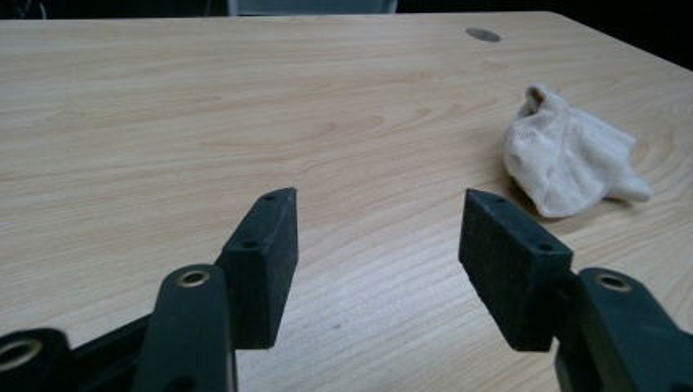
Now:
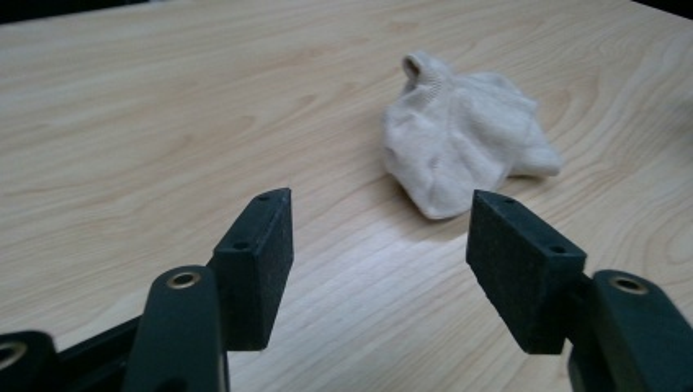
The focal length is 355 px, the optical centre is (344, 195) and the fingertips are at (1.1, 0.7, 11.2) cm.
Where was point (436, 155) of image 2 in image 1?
[552, 166]
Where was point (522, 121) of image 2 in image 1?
[622, 152]
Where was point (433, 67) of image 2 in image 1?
[554, 98]
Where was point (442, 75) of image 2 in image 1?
[560, 106]
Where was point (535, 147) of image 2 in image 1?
[627, 176]
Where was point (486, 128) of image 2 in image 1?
[593, 152]
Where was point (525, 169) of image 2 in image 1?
[619, 192]
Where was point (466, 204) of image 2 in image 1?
[573, 209]
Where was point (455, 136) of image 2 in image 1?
[567, 154]
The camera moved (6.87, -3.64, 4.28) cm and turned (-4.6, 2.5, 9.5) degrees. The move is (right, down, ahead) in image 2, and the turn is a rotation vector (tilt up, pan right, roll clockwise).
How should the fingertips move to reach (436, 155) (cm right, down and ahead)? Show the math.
Same point in image 1: (552, 166)
Lens distortion: small
Corrected for the turn = (552, 166) rotated by (4.6, -2.5, -9.5) degrees = (525, 106)
Shift in x = 525 - 436 = 89 px
Pixels from centre = 525 - 344 = 181 px
Depth = (focal length · move right - pixels from centre · move ahead) / shift = (355 · 6.87 - 181 · 4.28) / 89 = (2438.85 - 774.68) / 89 = 1664.17 / 89 = 18.7 cm
Right of the camera = (x - centre x) · depth / focal length = (436 - 344) · 18.7 / 355 = 4.8 cm
Down from the camera = (y - centre y) · depth / focal length = (155 - 195) · 18.7 / 355 = -2.1 cm
Offset = (right, down, depth) - fingertips = (4.8, -2.1, 18.7) - (1.1, 0.7, 11.2) = (3.7, -2.8, 7.5) cm
Between the fingers? no
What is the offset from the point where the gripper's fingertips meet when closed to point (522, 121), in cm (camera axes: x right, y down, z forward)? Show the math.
Same point in image 1: (622, 152)
Lens distortion: small
Corrected for the turn = (622, 152) rotated by (4.6, -2.5, -9.5) degrees = (590, 81)
Shift in x = 590 - 522 = 68 px
Pixels from centre = 590 - 344 = 246 px
Depth = (focal length · move right - pixels from centre · move ahead) / shift = (355 · 6.87 - 246 · 4.28) / 68 = (2438.85 - 1052.88) / 68 = 1385.97 / 68 = 20.4 cm
Right of the camera = (x - centre x) · depth / focal length = (522 - 344) · 20.4 / 355 = 10.2 cm
Down from the camera = (y - centre y) · depth / focal length = (121 - 195) · 20.4 / 355 = -4.3 cm
Offset = (right, down, depth) - fingertips = (10.2, -4.3, 20.4) - (1.1, 0.7, 11.2) = (9.1, -5.0, 9.2) cm
Between the fingers? no
